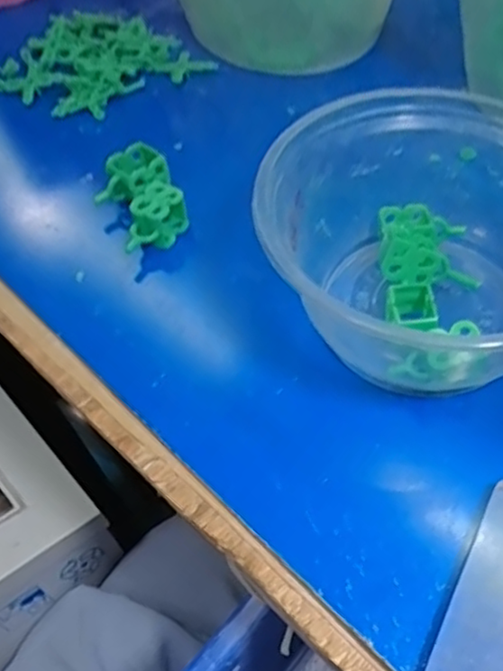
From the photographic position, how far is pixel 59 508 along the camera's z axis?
40.5cm

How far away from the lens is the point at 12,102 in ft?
1.322

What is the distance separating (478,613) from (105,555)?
0.314 m

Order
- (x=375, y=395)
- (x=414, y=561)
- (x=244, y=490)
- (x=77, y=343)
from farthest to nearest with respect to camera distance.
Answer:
(x=77, y=343), (x=375, y=395), (x=244, y=490), (x=414, y=561)

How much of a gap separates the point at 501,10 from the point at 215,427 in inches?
10.45

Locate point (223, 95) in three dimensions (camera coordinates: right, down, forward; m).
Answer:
(-0.011, -0.126, 0.396)

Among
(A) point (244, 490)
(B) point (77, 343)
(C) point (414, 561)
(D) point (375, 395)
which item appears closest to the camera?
(C) point (414, 561)

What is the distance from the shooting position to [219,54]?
16.57 inches

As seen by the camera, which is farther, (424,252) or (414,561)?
(424,252)

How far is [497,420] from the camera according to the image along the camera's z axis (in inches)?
9.51

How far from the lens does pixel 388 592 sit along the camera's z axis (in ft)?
0.664

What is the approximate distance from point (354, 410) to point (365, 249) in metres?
0.086

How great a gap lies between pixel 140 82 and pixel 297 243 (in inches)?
7.14

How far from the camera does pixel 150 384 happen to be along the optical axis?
26.8cm

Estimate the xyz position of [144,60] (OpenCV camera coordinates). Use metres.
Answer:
(-0.054, -0.147, 0.415)

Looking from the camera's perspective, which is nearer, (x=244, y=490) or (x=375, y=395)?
(x=244, y=490)

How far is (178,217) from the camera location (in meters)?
0.324

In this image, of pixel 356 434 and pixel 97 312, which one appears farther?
pixel 97 312

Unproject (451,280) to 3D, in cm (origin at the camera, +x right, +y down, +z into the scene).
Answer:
(8.8, -2.3, 28.0)

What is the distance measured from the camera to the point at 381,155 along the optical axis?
29.1 cm

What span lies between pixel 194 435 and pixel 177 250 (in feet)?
0.351

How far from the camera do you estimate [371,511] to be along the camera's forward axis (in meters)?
0.223

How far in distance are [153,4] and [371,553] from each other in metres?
0.382
